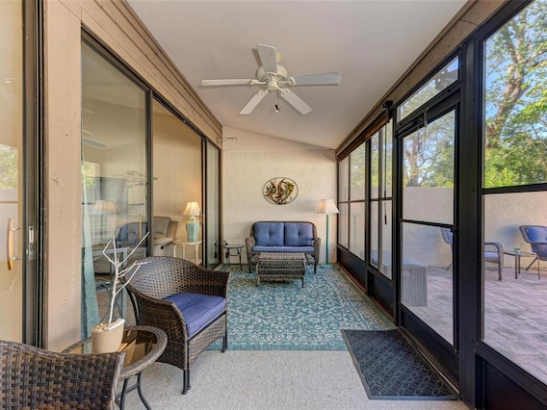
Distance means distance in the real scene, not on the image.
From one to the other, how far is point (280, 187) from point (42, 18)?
444 cm

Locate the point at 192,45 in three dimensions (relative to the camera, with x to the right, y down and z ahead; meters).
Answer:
(-0.76, -1.50, 2.37)

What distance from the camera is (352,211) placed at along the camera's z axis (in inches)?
178

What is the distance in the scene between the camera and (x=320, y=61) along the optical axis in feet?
7.64

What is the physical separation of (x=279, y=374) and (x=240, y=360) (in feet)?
1.24

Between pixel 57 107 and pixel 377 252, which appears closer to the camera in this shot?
pixel 57 107

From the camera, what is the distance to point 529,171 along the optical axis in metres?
1.24

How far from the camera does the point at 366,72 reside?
95.2 inches

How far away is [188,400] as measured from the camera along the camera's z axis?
167 cm

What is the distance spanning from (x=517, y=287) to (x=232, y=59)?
290cm

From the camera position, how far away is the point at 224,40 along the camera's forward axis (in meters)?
2.23

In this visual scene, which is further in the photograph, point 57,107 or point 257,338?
point 257,338

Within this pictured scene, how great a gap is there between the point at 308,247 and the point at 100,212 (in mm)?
3773

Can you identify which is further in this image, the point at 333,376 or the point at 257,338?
the point at 257,338

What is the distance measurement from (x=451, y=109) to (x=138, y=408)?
118 inches

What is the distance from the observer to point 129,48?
6.90 ft

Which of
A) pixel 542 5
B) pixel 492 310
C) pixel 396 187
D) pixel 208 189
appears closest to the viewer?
pixel 542 5

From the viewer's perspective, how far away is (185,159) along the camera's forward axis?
4626 mm

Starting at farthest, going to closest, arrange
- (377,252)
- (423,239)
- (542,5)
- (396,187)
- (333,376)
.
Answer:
(377,252) → (396,187) → (423,239) → (333,376) → (542,5)

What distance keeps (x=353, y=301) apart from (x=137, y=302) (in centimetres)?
258

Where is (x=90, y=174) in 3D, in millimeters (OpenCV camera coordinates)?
(-1252, -208, 1766)

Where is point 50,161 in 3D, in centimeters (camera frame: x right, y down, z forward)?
(-122, -24, 143)

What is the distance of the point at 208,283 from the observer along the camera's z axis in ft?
7.60
